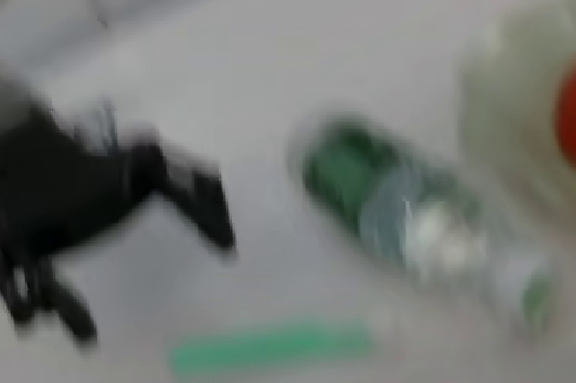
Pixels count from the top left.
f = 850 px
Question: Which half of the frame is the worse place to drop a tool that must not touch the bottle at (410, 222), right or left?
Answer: right

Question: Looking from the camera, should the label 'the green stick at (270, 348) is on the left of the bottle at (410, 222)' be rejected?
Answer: no

